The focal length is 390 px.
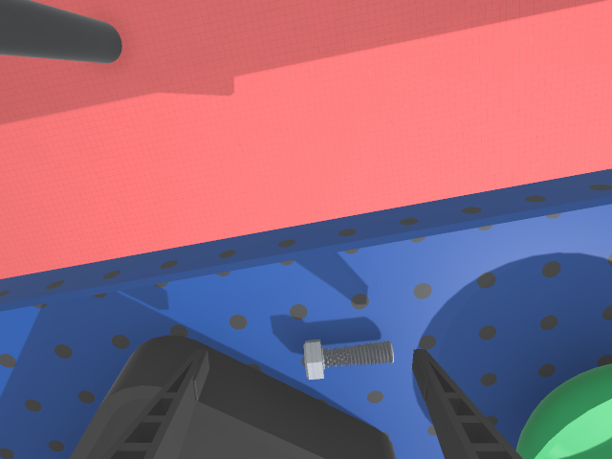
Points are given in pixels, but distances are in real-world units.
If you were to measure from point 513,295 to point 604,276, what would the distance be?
3.2cm

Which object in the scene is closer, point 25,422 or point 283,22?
point 25,422

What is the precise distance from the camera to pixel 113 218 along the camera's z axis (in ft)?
3.50

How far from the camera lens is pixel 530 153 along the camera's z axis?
1.01 metres

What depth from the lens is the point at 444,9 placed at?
0.89 meters

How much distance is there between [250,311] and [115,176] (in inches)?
40.22

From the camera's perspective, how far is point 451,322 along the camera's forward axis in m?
0.14

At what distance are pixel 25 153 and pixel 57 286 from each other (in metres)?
1.08

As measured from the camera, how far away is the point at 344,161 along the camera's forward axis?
1.01 m

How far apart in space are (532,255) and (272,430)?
0.348 ft

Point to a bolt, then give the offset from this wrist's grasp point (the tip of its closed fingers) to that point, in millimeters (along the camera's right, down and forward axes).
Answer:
(343, 356), offset (12, 2, 8)

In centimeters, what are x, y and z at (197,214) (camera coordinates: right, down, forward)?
(-29.8, -4.1, 106.4)

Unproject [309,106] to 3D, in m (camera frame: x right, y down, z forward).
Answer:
(0.008, -0.306, 0.965)

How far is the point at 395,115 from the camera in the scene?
97.5cm

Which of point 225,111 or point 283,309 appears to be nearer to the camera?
point 283,309

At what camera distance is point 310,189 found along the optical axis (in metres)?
1.04

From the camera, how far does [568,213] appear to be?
127mm

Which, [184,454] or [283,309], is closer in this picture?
[283,309]
